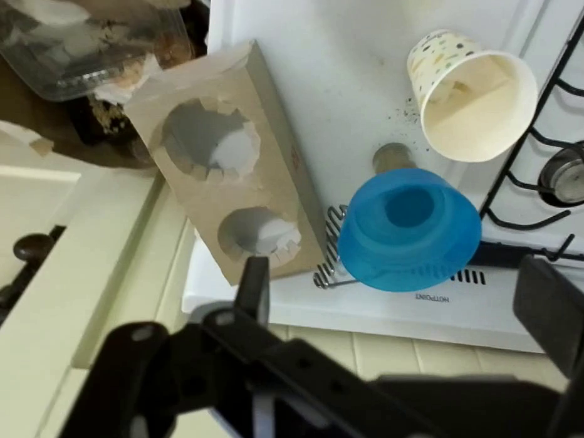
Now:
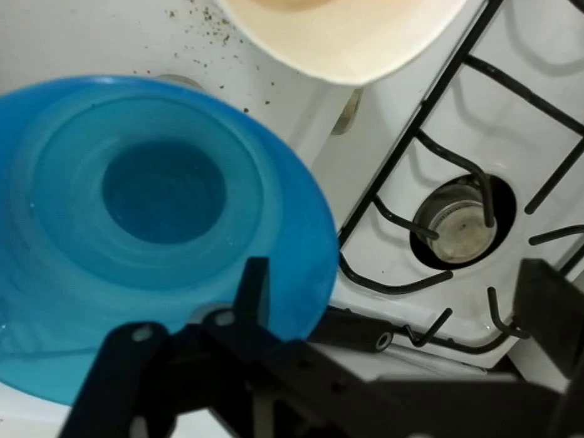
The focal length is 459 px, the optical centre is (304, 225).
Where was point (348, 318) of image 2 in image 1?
[499, 248]
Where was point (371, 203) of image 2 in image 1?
[505, 176]
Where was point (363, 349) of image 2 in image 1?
[510, 266]
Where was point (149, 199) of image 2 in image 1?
[403, 211]
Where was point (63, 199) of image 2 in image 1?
[373, 217]
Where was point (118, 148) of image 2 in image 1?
[391, 194]
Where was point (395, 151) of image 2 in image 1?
[517, 142]
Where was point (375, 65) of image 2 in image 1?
[495, 150]
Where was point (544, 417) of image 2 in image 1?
on the gripper
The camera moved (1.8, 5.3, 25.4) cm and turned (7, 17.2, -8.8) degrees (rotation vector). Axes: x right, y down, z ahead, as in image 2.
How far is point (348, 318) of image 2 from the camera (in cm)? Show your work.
In image 1: (499, 248)
Lens distortion: small
Without the rotation = (499, 248) rotated by (-7, -17.2, 8.8) degrees = (343, 319)
Disparity in x = 343 - 348 = -5 px, too small to triangulate
Depth: about 38.7 cm
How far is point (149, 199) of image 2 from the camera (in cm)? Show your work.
In image 1: (403, 211)
Lens distortion: small
Without the rotation = (403, 211) rotated by (-7, -17.2, 8.8) degrees = (261, 272)
Disparity in x = 261 - 149 = 112 px
Pixels from centre = 261 - 304 = -43 px
Depth = (focal length * move right - pixels from centre * move ahead) / disparity = (459 * 1.8 - (-43) * 25.4) / 112 = (826.2 - (-1092.2)) / 112 = 1918.4 / 112 = 17.1 cm
